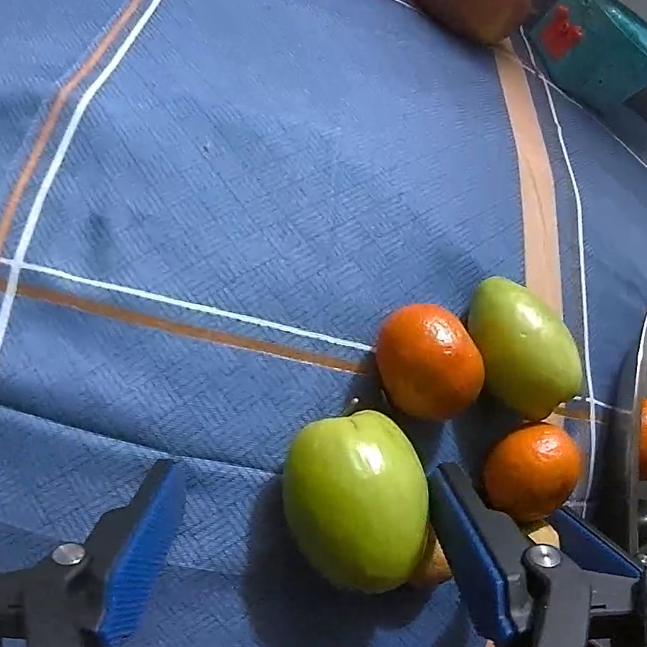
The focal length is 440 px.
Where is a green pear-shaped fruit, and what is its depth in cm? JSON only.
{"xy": [356, 506], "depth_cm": 10.0}
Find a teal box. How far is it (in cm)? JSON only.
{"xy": [600, 53], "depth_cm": 19.9}
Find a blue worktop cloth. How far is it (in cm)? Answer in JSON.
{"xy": [268, 160], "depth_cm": 14.9}
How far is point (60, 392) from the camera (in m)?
0.113
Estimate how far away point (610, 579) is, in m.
0.068
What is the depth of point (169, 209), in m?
0.135
